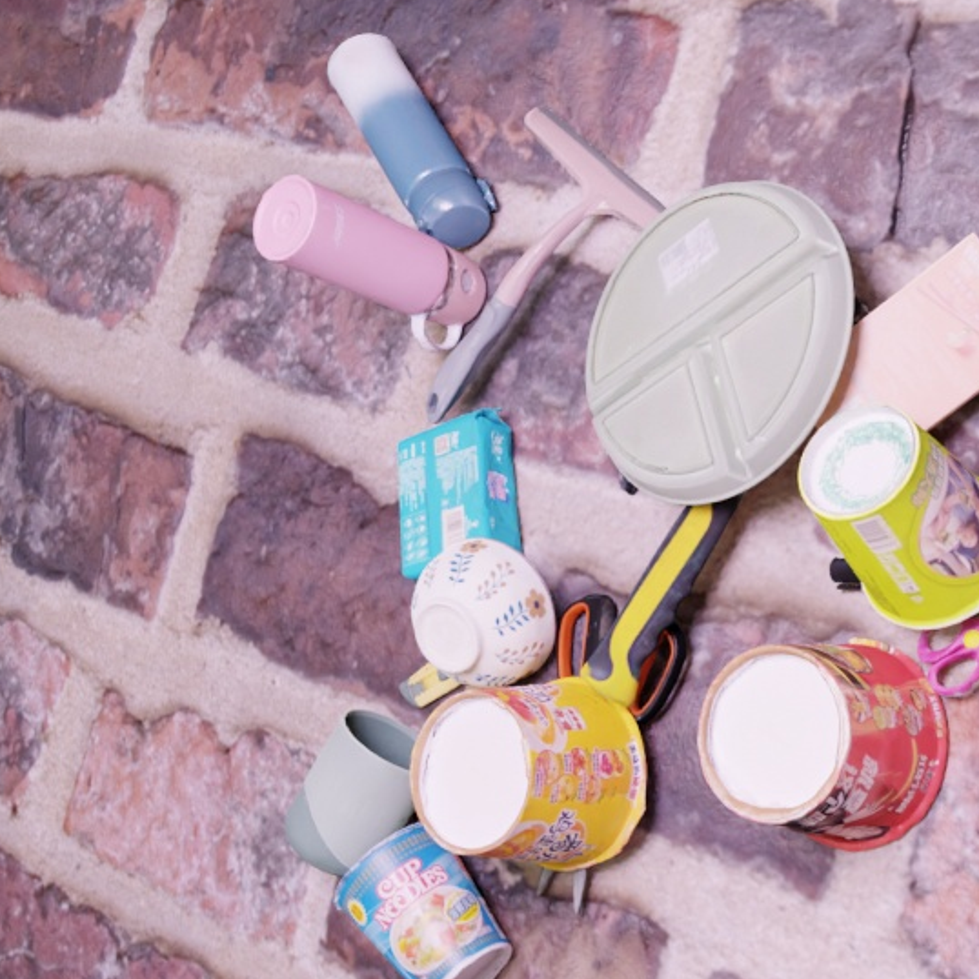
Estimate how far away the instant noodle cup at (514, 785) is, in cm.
114.8
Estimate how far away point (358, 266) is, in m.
1.254
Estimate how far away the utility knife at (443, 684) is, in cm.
128.5
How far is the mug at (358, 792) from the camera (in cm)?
127.6
